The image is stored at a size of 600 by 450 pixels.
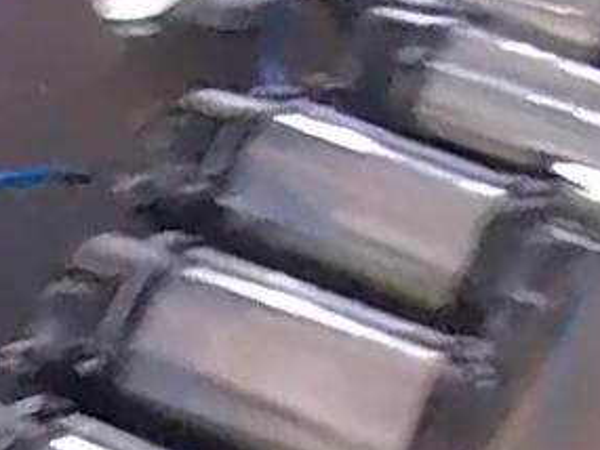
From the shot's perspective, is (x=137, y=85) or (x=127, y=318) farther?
(x=137, y=85)

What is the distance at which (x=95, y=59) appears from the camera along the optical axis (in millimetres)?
1104

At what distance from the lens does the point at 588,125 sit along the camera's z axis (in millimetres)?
863

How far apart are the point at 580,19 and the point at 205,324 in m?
0.464

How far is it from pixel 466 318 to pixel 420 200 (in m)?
0.098

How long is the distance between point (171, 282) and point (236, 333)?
5.0 centimetres

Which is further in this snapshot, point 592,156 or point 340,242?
point 592,156

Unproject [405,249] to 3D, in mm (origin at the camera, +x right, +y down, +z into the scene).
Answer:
(70, 16, 788)

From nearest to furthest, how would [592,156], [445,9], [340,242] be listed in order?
[340,242]
[592,156]
[445,9]

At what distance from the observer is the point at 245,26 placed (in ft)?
3.651

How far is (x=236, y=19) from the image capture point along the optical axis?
3.646ft

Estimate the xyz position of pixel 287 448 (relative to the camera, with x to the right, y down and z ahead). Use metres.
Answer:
(-0.007, 0.128, 0.671)

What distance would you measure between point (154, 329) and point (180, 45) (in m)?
0.512

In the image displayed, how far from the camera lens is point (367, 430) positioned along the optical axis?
2.172 feet

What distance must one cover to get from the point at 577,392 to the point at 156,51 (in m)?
1.440

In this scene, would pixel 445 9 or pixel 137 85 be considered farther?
pixel 137 85

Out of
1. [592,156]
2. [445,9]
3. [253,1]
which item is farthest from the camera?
[253,1]

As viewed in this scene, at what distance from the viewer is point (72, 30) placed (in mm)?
1090

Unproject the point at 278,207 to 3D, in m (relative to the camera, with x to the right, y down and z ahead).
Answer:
(-0.015, -0.013, 0.832)

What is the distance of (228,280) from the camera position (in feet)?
2.284

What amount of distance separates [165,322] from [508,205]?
0.243 meters

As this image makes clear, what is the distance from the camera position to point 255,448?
2.219ft

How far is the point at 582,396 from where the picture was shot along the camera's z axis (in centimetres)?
232.1
